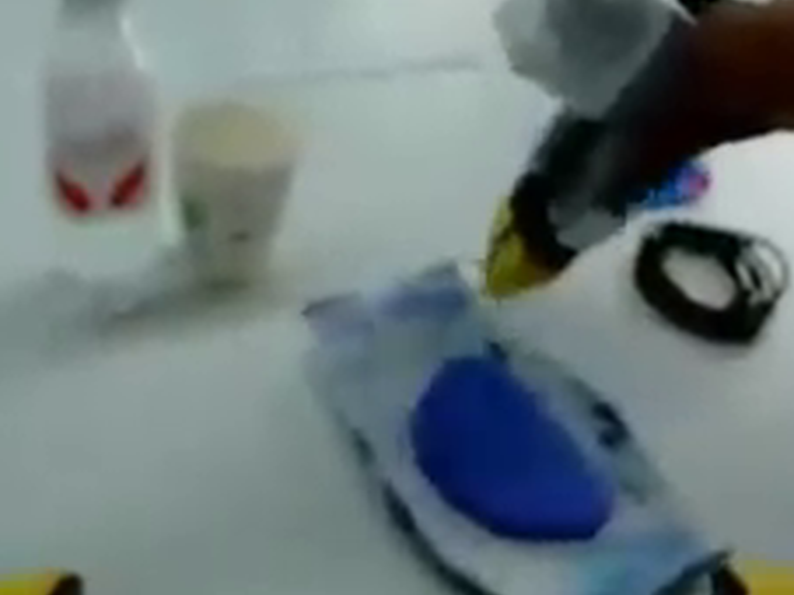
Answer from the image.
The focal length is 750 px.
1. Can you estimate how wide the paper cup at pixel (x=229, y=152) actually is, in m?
~0.053 m
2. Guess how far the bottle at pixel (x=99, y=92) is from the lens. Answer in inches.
~11.5 in
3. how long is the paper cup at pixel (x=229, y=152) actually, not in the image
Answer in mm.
~97 mm
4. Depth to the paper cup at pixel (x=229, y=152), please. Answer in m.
~0.355 m
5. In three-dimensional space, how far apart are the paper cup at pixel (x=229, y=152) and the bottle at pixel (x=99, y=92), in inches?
~3.1 in
